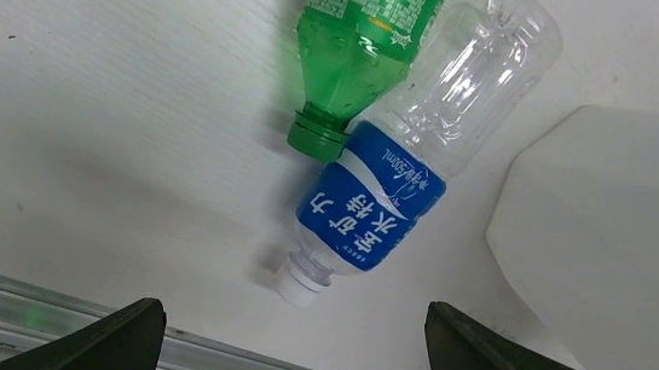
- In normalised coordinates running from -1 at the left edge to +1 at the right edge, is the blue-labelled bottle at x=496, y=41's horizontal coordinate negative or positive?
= positive
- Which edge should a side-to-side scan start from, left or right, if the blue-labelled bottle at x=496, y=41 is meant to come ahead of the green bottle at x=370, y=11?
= right
